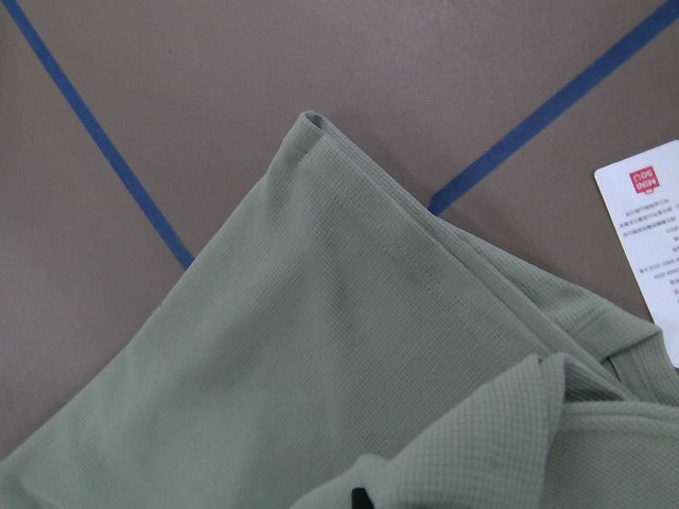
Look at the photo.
Q1. does the point at column 255, row 126 sit closer to the lens than the point at column 56, row 106 does
A1. Yes.

Q2. Is the point at column 561, row 221 located more distant from the camera compared to the point at column 133, row 188?
A2. No.

Q3. quick check: the point at column 439, row 68 or the point at column 179, row 224 closer to cam?
A3. point at column 439, row 68

Q4. How far off is the point at column 48, row 111 from whoever took this picture, in inches?
A4. 13.3

